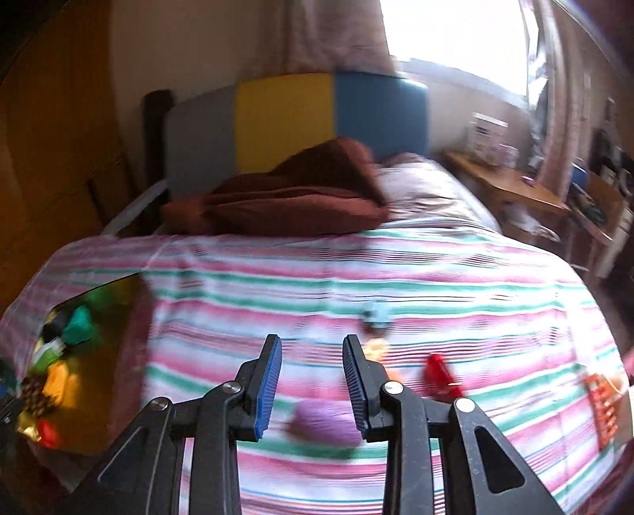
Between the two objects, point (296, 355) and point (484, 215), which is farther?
point (484, 215)

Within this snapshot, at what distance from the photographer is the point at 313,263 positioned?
15.37 inches

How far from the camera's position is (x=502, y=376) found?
220 millimetres

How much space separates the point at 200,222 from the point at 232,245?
0.370 ft

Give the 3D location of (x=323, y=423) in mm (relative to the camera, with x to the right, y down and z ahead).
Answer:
(11, 133, 192)

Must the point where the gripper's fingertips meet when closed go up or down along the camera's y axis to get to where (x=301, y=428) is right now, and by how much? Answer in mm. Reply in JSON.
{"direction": "down", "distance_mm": 114}

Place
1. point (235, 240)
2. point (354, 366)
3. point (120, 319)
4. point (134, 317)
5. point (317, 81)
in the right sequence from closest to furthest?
point (354, 366), point (134, 317), point (120, 319), point (235, 240), point (317, 81)

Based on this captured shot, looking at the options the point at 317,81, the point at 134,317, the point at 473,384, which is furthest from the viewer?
the point at 317,81

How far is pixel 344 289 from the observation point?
13.68 inches

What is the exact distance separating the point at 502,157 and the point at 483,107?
1.246ft

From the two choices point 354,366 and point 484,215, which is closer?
point 354,366

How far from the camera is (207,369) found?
25.5cm

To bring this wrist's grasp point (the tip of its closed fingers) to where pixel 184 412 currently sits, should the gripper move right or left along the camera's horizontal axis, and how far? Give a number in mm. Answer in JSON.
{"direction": "left", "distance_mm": 44}

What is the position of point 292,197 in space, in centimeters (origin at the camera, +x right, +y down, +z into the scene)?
(-3.6, -15.1, 44.4)

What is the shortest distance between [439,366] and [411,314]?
0.091 metres

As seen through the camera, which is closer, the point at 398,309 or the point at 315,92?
the point at 398,309

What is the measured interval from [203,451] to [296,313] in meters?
0.271

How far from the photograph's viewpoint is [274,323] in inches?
12.07

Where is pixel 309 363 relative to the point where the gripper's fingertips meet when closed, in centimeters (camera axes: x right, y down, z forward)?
(-0.4, 6.2, 13.6)

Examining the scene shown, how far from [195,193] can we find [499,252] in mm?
1114

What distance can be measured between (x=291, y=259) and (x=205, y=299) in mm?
152

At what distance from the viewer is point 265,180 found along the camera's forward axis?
58.2 cm

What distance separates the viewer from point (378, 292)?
341mm

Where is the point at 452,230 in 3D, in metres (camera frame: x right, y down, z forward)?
(0.302, -0.099, 0.451)

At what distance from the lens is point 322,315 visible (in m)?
0.316

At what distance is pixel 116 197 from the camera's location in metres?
1.038

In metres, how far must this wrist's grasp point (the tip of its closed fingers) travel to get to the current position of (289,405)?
0.140
